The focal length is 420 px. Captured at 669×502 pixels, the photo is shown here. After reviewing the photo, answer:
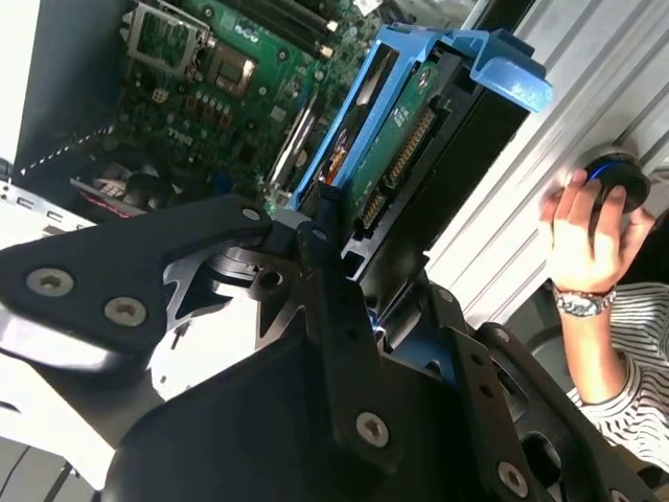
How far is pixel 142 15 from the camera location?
35.5cm

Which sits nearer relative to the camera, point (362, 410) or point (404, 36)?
point (362, 410)

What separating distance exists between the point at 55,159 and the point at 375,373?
37.6 cm

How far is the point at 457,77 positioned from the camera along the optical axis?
10.6 cm

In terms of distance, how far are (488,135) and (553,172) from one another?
41.3 cm

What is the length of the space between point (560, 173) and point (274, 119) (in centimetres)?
32.0

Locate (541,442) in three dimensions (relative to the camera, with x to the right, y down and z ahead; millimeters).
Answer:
(48, 44, 94)

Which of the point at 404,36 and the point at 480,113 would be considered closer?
the point at 480,113

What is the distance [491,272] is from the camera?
53.1 cm

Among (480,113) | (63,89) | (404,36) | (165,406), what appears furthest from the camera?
(63,89)

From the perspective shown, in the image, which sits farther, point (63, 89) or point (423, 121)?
point (63, 89)

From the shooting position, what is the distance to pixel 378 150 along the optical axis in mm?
140

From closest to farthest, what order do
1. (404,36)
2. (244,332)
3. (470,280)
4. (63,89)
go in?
1. (404,36)
2. (63,89)
3. (470,280)
4. (244,332)

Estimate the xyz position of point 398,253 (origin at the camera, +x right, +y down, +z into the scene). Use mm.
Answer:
(20, 1, 126)

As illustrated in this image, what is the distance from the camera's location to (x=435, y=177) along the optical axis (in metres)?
0.11

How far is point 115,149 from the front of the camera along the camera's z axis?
1.253 ft

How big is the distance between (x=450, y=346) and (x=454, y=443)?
2.6 centimetres

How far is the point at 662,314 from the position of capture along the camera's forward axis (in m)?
0.71

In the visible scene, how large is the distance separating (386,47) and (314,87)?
245 mm

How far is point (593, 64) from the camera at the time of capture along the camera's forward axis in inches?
15.91

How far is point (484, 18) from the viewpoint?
0.24 metres

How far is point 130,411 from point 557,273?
52.1 cm

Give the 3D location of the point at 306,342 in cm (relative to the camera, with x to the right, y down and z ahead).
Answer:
(-0.5, 1.9, 8.4)
